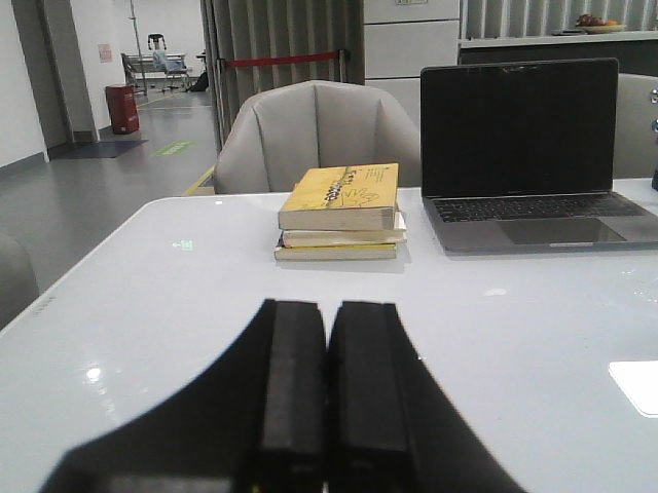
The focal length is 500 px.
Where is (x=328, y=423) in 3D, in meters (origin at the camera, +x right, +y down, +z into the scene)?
(0.000, 0.031, 0.079)

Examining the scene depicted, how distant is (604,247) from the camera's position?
618 mm

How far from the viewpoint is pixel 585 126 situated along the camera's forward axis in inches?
31.08

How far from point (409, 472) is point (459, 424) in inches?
0.53

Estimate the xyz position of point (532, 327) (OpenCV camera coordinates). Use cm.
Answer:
(18.7, 9.5, 46.9)

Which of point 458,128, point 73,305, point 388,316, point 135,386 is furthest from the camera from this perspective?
point 458,128

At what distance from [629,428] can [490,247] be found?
0.979ft

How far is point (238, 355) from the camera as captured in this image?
92mm

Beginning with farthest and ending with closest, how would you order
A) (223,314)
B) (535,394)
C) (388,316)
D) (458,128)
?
(458,128), (223,314), (535,394), (388,316)

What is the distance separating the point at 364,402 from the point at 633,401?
378 millimetres

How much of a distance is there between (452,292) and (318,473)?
0.487m

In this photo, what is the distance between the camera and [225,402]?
79mm

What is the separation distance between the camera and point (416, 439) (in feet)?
0.243

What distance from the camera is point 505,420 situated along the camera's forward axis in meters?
0.360

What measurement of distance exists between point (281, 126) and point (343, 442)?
1.120 meters

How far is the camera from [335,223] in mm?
620

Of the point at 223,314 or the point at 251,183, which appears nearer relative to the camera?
the point at 223,314

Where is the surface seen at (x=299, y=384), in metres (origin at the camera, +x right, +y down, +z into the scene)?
(-0.005, 0.028, 0.087)

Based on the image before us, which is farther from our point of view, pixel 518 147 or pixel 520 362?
pixel 518 147

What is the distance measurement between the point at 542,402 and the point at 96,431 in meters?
0.328

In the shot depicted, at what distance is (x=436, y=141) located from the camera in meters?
0.800

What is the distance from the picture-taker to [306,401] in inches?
3.28

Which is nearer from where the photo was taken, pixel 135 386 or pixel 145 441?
pixel 145 441
